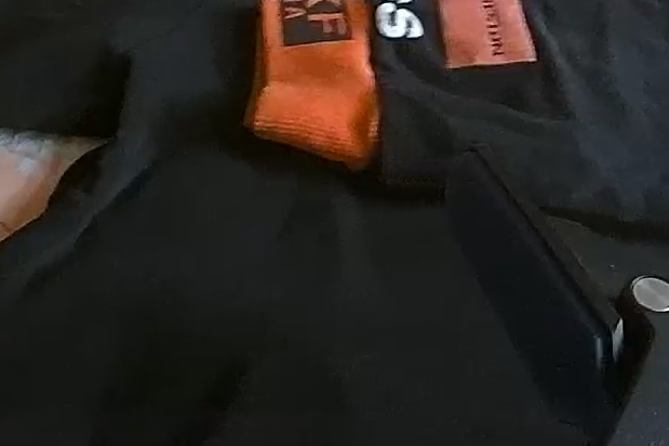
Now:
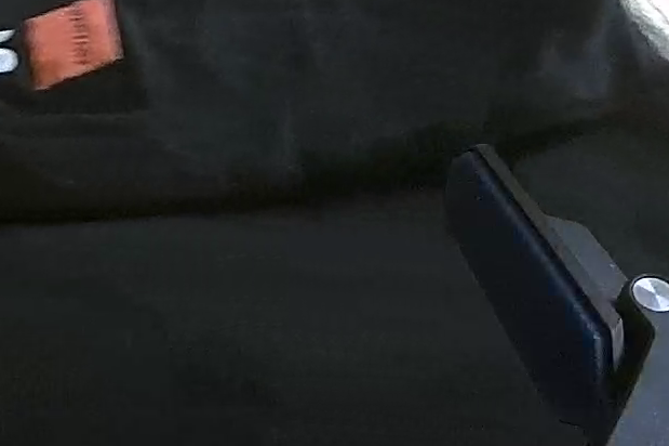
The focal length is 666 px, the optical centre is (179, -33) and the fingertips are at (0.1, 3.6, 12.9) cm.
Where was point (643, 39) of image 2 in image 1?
out of view
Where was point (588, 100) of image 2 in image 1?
out of view
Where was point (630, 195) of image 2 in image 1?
out of view
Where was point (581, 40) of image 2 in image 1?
out of view
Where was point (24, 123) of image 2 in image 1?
[437, 98]
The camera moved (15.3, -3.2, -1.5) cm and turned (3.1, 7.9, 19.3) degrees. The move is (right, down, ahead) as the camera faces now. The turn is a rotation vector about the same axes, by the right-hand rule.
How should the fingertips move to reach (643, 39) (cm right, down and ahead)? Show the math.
Same point in image 1: out of view, so can't triangulate
Depth by eye ≈ 19.8 cm
Right of the camera ≈ 16.9 cm
Down from the camera ≈ 2.6 cm
From the fingertips = (right, down, depth) - fingertips = (16.9, 2.6, 19.8) - (0.1, 3.6, 12.9) = (16.8, -1.0, 6.9) cm
Would the fingertips close on that exact spot? no
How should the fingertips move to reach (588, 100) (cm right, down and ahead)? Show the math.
Same point in image 1: out of view, so can't triangulate
Depth by eye ≈ 19.5 cm
Right of the camera ≈ 14.1 cm
Down from the camera ≈ 4.6 cm
From the fingertips = (right, down, depth) - fingertips = (14.1, 4.6, 19.5) - (0.1, 3.6, 12.9) = (14.0, 1.0, 6.6) cm
Would the fingertips close on that exact spot? no
